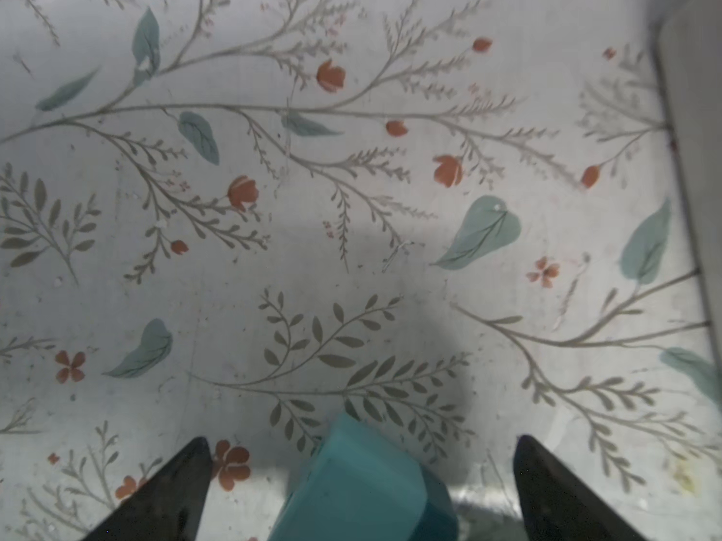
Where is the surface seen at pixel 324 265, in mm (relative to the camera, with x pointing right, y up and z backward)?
(-13, 2, -121)

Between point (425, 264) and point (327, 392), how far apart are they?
0.185 feet

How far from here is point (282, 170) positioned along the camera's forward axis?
124 mm

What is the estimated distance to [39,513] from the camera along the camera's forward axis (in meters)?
0.120

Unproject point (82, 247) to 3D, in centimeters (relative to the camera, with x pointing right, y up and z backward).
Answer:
(-10.6, 0.8, -12.4)

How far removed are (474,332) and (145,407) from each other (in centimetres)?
12.4

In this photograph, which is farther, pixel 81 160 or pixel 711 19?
pixel 81 160

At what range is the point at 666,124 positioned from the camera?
121mm

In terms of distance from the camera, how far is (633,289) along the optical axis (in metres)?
0.118

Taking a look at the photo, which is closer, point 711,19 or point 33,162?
point 711,19

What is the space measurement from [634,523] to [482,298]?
0.090 meters

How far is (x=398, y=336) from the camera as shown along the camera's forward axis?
4.70 inches

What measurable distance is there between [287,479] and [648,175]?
16.8cm

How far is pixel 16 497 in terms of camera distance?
0.120m

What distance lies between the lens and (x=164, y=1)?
12.8 cm

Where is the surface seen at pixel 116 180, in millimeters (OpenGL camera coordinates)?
(-93, 32, -125)

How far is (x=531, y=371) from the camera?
11.8cm

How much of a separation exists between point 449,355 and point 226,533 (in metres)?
0.100

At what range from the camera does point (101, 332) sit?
0.402ft

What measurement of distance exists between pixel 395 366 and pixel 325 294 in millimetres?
36
